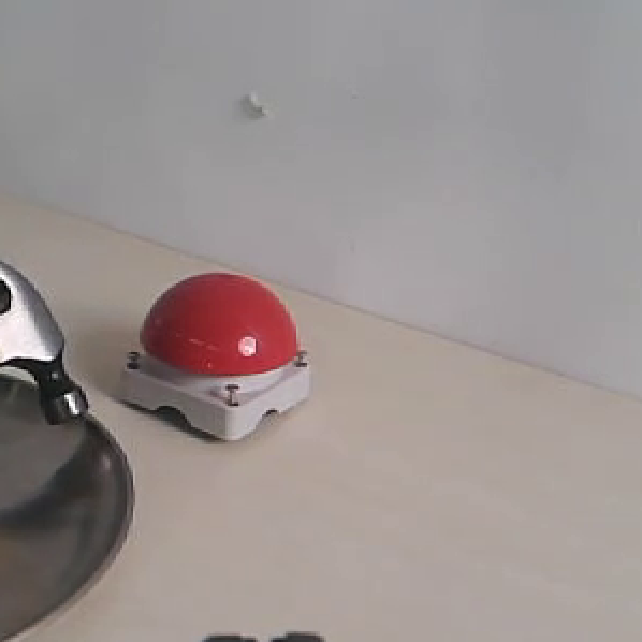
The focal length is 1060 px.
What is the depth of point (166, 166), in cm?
82.1
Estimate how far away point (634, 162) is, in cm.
61.4
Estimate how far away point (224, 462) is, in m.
0.583
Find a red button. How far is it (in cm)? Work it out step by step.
Pixel: (222, 325)
Edges: (144, 324), (293, 324)
Span in pixels = 293 − 144 = 149 px
True span ≈ 8.5 cm
Depth = focal length × true span ÷ span in pixels = 1060 × 8.5 ÷ 149 = 60.5 cm
